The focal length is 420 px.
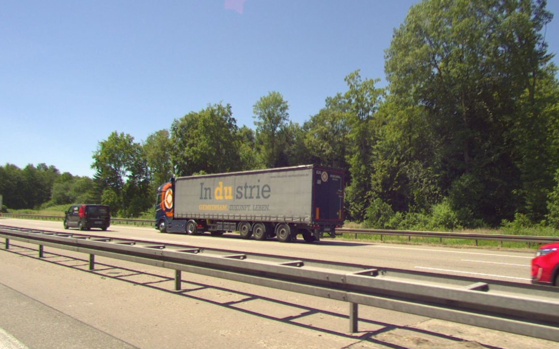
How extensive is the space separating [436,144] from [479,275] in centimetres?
4487

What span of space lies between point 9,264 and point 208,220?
1624 cm

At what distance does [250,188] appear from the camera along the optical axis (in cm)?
2520

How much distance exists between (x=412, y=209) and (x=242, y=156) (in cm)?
4019

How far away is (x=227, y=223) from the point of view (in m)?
27.2

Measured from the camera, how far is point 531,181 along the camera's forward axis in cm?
4211

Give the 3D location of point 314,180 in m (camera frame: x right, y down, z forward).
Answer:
(1.81, 0.31, 21.53)

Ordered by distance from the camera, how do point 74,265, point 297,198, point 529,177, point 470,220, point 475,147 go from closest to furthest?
1. point 74,265
2. point 297,198
3. point 529,177
4. point 470,220
5. point 475,147

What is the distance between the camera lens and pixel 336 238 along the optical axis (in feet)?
74.5

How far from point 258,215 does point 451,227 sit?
26256mm

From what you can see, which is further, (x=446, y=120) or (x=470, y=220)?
(x=446, y=120)

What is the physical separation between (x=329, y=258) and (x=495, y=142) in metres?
36.7

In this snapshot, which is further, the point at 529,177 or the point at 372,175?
the point at 529,177

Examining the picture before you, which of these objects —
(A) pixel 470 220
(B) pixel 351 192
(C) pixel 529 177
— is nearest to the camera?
(B) pixel 351 192

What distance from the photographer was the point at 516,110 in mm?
42197

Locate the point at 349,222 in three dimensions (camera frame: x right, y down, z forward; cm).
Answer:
(342, 228, 2037)

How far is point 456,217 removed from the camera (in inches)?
1655

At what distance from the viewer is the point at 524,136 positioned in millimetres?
38922

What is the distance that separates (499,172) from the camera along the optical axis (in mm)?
43020

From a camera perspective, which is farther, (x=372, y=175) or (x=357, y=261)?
(x=372, y=175)

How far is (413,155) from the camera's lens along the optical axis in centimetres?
6149

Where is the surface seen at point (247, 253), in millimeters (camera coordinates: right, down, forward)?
(-1169, 2827, 15642)

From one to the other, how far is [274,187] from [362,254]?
8582 mm
